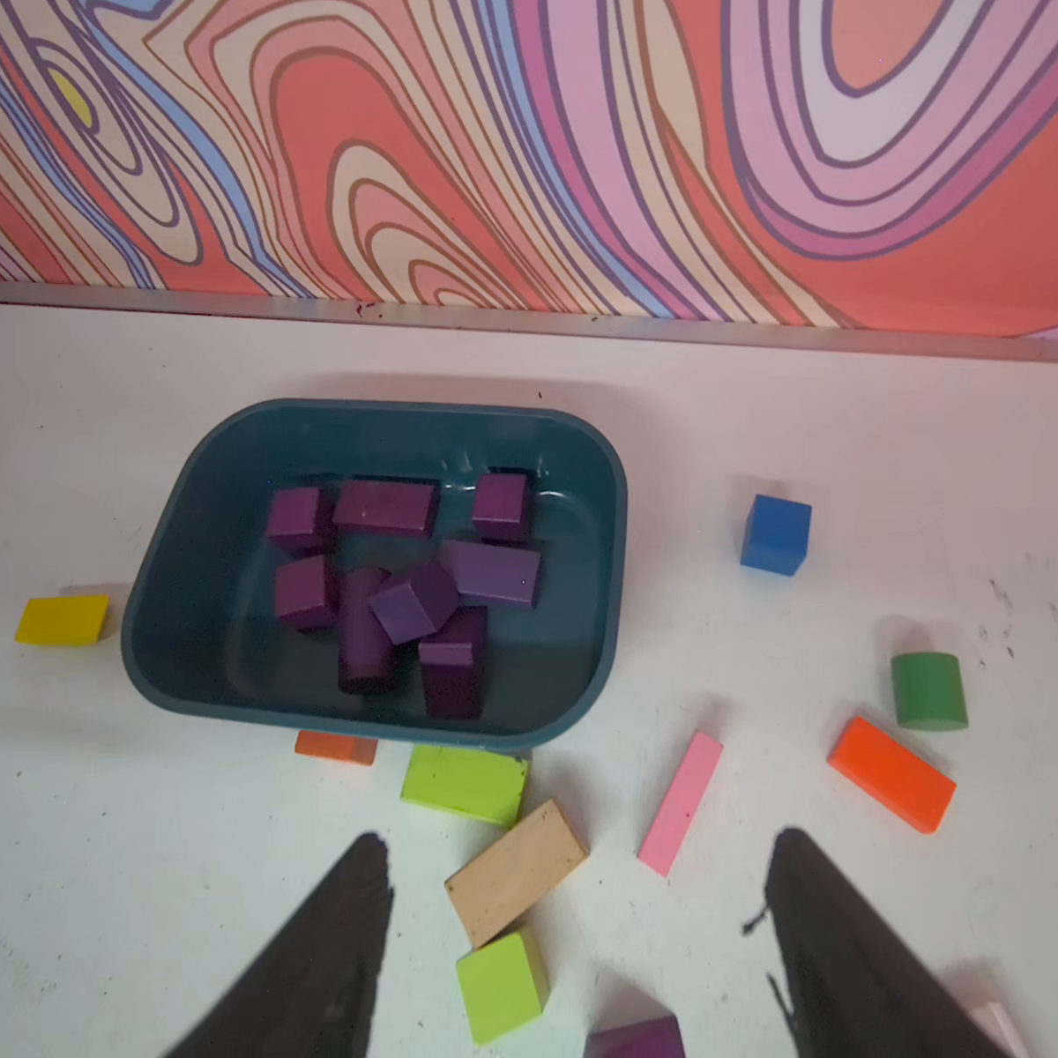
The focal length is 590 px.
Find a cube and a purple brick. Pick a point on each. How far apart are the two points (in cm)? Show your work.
Cube: at (778, 519), depth ≈ 32.3 cm
Purple brick: at (391, 509), depth ≈ 36.4 cm
Gap across the image ≈ 22.4 cm
Depth gap = 36.4 − 32.3 = 4.1 cm
Distance = √(gap across the image² + depth gap²) = √(22.4² + 4.1²) = 22.8 cm
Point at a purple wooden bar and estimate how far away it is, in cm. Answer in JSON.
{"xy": [368, 651], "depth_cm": 31.6}
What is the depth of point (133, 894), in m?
0.306
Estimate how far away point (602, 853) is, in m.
0.293
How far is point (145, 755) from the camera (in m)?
0.334
